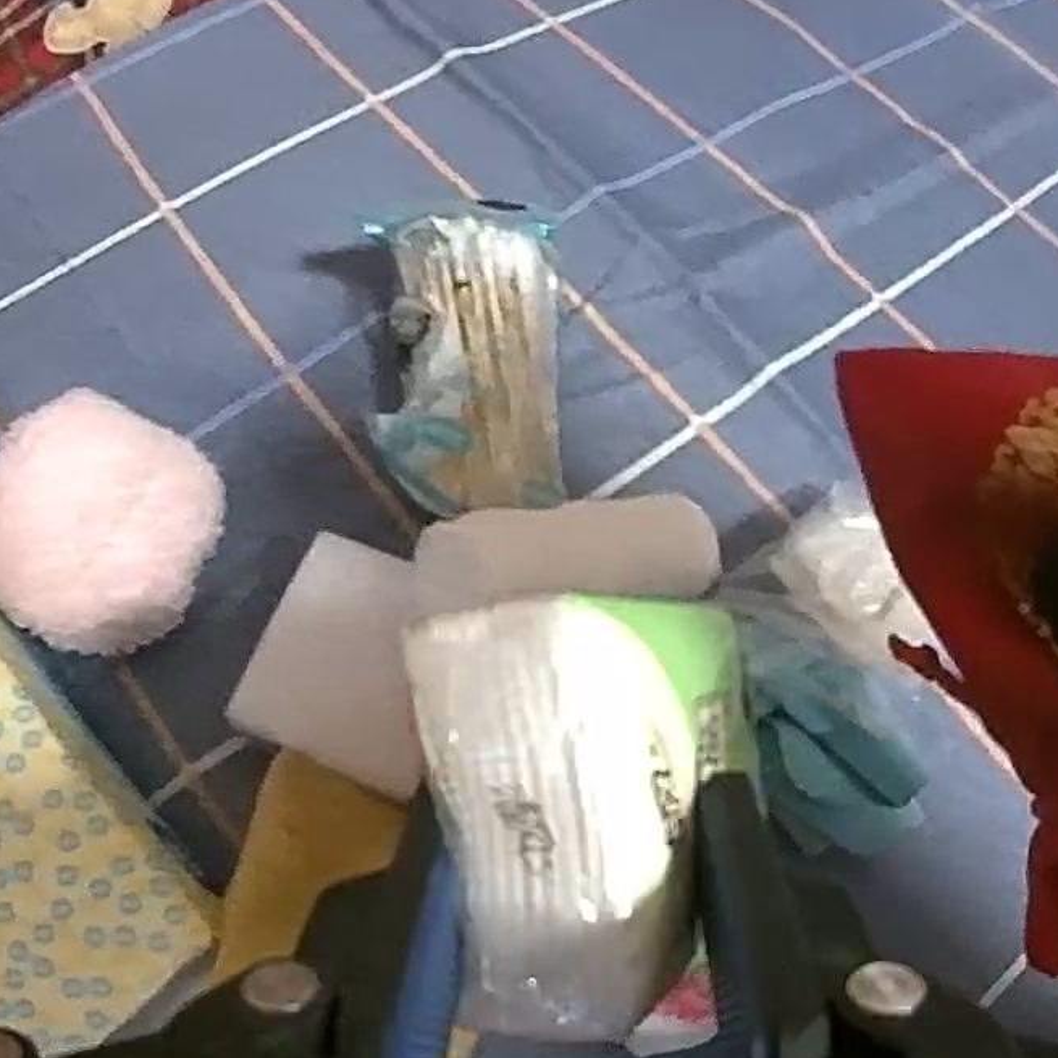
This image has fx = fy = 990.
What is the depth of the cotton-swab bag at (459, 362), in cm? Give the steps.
Real size ≈ 4.6 cm
Opposite edges: (399, 364), (557, 359)
Apparent size = √((557 - 399)² + (364 - 359)²) = 158 px
Distance = focal length × real size / apparent size = 990 × 4.6 / 158 = 28.8 cm
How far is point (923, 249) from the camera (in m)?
0.34
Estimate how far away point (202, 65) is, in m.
0.35
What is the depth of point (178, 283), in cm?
30.9
